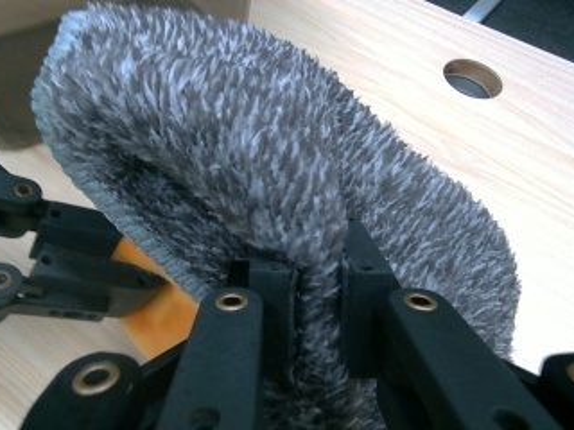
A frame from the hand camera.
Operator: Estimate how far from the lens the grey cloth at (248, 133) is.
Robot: 8.0 cm
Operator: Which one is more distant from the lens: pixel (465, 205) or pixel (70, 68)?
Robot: Pixel (465, 205)
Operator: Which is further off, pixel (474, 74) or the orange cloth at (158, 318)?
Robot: Pixel (474, 74)
